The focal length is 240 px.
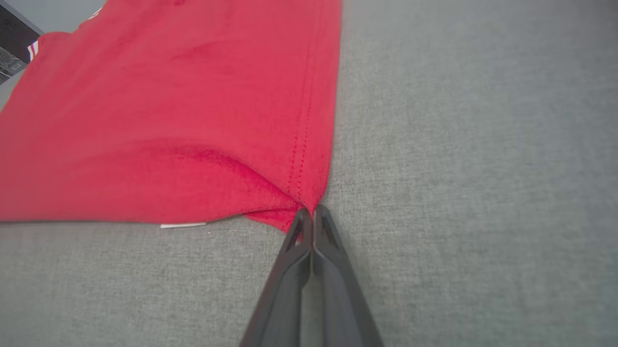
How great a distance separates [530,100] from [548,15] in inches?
2.06

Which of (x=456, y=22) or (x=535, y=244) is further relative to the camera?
(x=456, y=22)

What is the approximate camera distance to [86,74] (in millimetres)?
192

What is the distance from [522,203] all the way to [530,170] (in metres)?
0.014

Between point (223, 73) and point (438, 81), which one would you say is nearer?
point (438, 81)

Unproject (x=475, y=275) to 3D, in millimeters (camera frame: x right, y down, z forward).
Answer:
(57, 28, 80)

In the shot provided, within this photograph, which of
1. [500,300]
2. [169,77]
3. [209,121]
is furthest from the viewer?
[169,77]

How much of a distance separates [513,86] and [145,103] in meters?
0.199

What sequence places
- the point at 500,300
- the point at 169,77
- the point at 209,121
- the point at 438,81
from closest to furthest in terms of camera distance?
the point at 500,300, the point at 438,81, the point at 209,121, the point at 169,77

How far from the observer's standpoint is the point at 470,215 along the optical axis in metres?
0.087

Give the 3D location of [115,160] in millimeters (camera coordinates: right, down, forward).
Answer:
(-114, -20, 139)

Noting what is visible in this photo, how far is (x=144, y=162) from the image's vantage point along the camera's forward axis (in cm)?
13.2

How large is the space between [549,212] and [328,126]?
0.292ft

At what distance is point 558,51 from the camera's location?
3.81 inches

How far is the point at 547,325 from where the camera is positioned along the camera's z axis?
0.069m

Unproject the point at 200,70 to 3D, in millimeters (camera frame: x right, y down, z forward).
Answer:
(-69, -79, 151)

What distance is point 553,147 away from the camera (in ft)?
0.280

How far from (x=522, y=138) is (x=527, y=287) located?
0.183ft

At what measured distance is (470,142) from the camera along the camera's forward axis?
9.5 centimetres

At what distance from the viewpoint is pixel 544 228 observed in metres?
0.078

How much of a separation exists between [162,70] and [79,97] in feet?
0.274

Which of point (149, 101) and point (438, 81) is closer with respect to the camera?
point (438, 81)

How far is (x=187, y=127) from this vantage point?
0.433 ft
